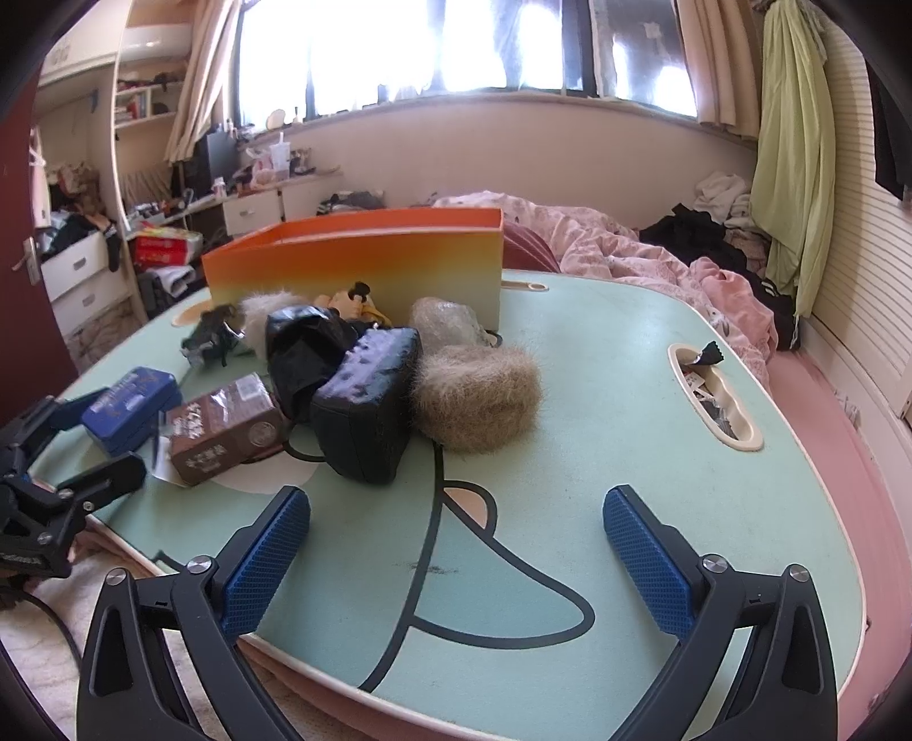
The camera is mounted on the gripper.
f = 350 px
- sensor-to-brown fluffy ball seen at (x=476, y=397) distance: 134 mm.
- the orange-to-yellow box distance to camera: 202 mm.
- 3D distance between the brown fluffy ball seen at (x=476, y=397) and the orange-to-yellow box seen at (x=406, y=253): 116 mm.
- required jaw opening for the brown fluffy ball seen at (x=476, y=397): 53 mm.
